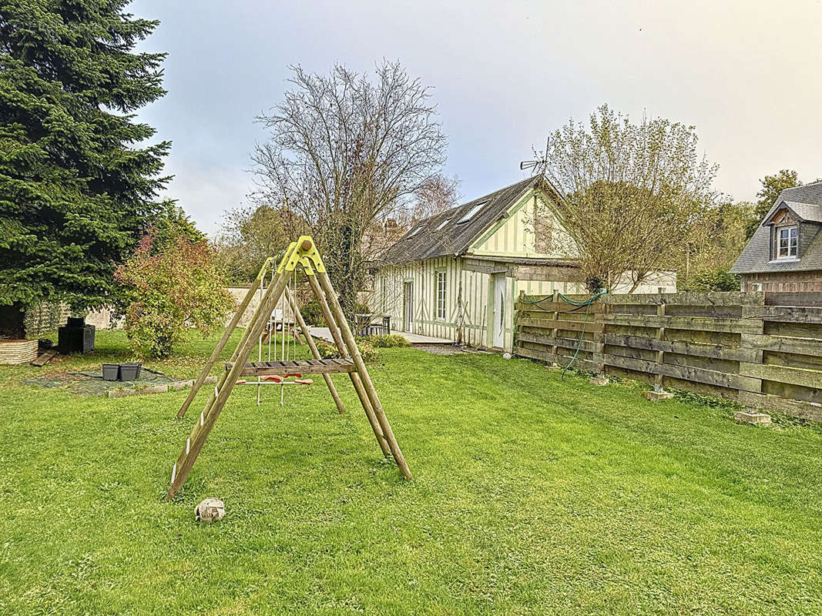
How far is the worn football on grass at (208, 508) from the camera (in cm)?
333.4
